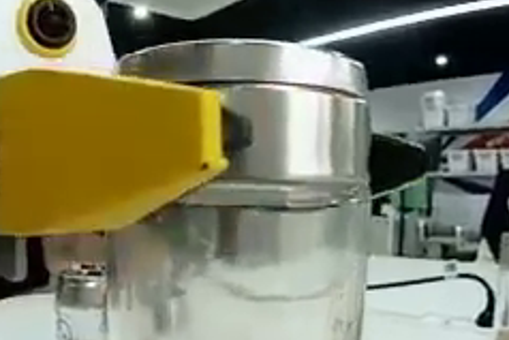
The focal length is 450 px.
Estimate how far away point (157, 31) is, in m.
4.67
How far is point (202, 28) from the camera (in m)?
4.71
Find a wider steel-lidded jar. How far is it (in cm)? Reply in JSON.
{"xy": [240, 285], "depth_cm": 7.7}
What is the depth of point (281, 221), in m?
0.08
